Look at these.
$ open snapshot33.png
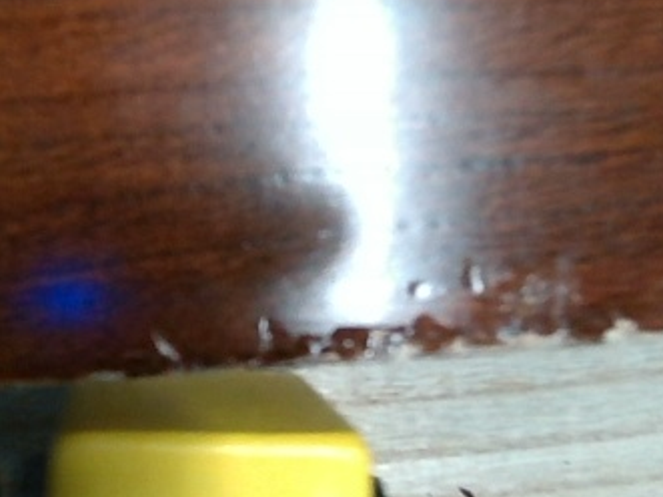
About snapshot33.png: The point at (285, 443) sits 114 millimetres from the camera.
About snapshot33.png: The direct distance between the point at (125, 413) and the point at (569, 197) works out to 69 millimetres.
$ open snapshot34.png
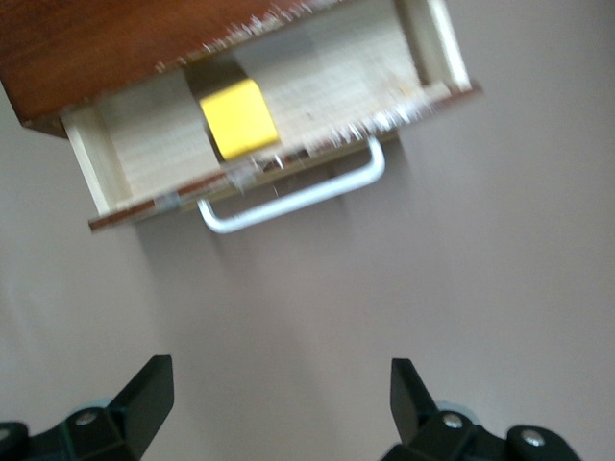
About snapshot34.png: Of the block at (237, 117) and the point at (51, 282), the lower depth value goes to the block at (237, 117).
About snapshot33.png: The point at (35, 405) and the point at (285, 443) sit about 68 millimetres from each other.
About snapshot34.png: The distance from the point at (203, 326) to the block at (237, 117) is 303 millimetres.
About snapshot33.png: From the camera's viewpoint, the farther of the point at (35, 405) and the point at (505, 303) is the point at (35, 405).
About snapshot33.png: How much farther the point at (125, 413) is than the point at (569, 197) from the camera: 26 millimetres.
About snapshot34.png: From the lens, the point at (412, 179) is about 478 millimetres away.
